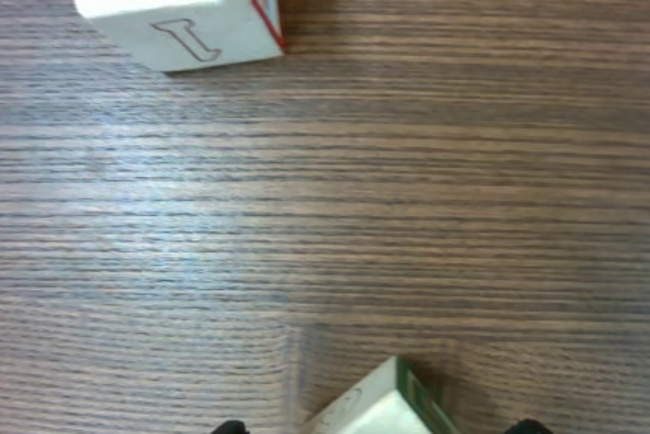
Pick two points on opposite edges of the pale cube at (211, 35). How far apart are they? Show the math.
Physical size ≈ 3.4 cm
Edge pixels: (106, 35), (280, 35)
Size in pixels = 280 - 106 = 174 px
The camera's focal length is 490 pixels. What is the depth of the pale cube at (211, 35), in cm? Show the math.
Distance from the camera = focal length · physical size / size in pixels = 490 · 3.4 / 174 = 9.6 cm
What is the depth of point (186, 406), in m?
0.121
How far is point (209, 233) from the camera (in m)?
0.119
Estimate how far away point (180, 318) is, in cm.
12.0
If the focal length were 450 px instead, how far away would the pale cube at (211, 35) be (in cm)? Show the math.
Distance from the camera = focal length · physical size / size in pixels = 450 · 3.4 / 174 = 8.8 cm
